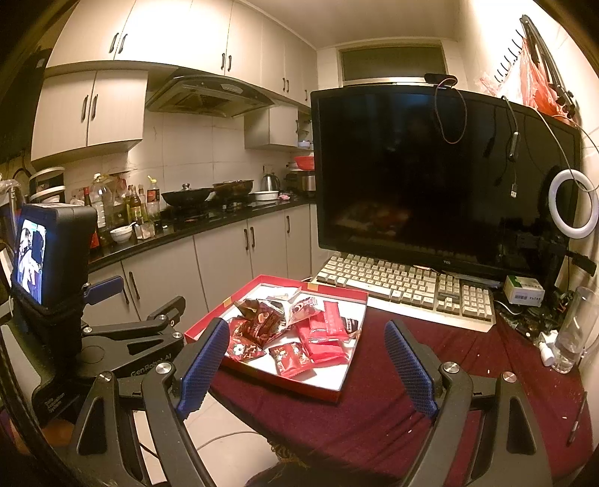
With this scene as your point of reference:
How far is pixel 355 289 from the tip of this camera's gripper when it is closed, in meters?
0.386

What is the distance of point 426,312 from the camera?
421mm

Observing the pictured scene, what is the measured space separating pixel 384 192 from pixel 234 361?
466 mm

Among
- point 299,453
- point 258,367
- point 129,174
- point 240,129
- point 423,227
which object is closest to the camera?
point 299,453

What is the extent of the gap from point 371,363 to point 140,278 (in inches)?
35.93

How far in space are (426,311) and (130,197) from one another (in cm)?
133.1

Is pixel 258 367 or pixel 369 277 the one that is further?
pixel 369 277

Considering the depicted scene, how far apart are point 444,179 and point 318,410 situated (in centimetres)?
49.8

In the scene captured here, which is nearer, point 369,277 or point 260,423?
point 260,423

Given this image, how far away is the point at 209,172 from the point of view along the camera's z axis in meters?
1.572

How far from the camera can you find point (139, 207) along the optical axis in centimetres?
94.0

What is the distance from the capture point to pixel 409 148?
432 mm

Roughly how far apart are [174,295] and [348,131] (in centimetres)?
97.2

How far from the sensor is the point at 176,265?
3.059 ft

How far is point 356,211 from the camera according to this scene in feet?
1.846

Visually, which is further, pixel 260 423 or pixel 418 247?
pixel 418 247

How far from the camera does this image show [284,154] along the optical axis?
2318 mm

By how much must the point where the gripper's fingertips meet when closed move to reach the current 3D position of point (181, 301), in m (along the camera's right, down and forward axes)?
(-0.112, 0.003, 0.052)

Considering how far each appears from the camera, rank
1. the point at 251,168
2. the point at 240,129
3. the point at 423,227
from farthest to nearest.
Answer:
the point at 251,168
the point at 240,129
the point at 423,227

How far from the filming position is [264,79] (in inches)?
53.33

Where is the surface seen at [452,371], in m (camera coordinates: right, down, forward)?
(0.056, 0.044, 0.067)

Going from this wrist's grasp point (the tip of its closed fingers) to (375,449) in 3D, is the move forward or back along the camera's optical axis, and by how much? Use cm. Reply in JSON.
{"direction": "forward", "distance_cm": 4.8}

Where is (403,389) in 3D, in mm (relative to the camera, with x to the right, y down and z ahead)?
(135, 182, 258)

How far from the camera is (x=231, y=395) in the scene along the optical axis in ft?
0.836

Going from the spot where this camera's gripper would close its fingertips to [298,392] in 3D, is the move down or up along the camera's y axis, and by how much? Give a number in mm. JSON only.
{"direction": "down", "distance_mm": 139}

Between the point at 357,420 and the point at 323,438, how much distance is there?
48mm

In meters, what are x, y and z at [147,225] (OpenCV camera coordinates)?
(-0.677, -0.134, 0.815)
